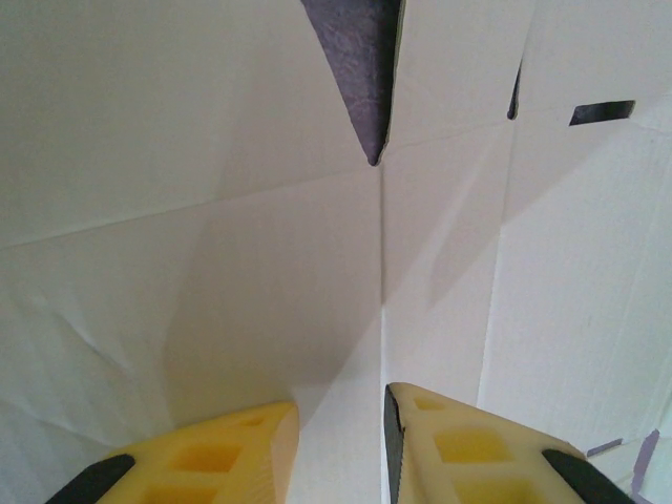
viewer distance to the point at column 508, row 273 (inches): 4.4
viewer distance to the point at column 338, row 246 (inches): 3.2
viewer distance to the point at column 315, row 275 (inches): 3.2
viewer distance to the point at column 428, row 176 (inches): 3.4
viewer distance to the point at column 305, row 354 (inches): 3.5
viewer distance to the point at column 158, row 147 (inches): 2.4
